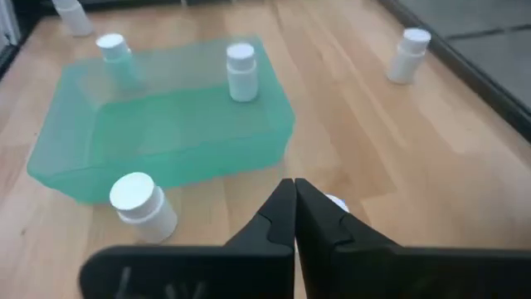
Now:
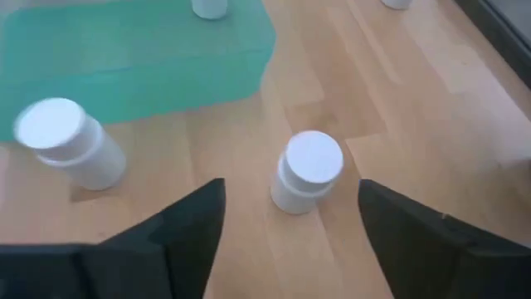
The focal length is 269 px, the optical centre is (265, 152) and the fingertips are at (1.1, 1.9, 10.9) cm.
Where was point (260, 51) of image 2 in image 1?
[282, 131]
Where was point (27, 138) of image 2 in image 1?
[115, 202]
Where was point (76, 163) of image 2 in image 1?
[145, 220]
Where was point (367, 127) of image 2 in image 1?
[379, 188]
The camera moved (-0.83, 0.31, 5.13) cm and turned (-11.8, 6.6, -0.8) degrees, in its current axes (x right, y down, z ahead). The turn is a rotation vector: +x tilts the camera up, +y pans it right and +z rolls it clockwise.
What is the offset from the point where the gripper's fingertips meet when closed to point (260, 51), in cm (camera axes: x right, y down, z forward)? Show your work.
In image 1: (282, 131)
Lens distortion: small
Corrected for the turn = (282, 131) rotated by (11.8, -6.6, 0.8) degrees = (252, 74)
Shift in y = 74 - 51 = 23 px
Pixels from centre = 74 - 152 = -78 px
Depth = (focal length × move down - pixels from centre × move ahead) / shift = (269 × 0.31 - (-78) × 5.13) / 23 = (83.39 - (-400.14)) / 23 = 483.53 / 23 = 21.0 cm
Right of the camera = (x - centre x) × depth / focal length = (260 - 265) × 21.0 / 269 = -0.4 cm
Down from the camera = (y - centre y) × depth / focal length = (51 - 152) × 21.0 / 269 = -7.9 cm
Offset = (right, down, depth) - fingertips = (-0.4, -7.9, 21.0) - (1.1, 1.9, 10.9) = (-1.5, -9.8, 10.1) cm
Between the fingers? no
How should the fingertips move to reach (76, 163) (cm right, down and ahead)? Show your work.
In image 1: (145, 220)
Lens distortion: small
Corrected for the turn = (145, 220) rotated by (11.8, -6.6, 0.8) degrees = (109, 164)
Shift in x = 109 - 76 = 33 px
Pixels from centre = 109 - 265 = -156 px
Depth = (focal length × move right - pixels from centre × move ahead) / shift = (269 × (-0.83) - (-156) × 5.13) / 33 = (-223.27 - (-800.28)) / 33 = 577.01 / 33 = 17.5 cm
Right of the camera = (x - centre x) × depth / focal length = (76 - 265) × 17.5 / 269 = -12.3 cm
Down from the camera = (y - centre y) × depth / focal length = (163 - 152) × 17.5 / 269 = 0.7 cm
Offset = (right, down, depth) - fingertips = (-12.3, 0.7, 17.5) - (1.1, 1.9, 10.9) = (-13.4, -1.2, 6.6) cm
Between the fingers? no
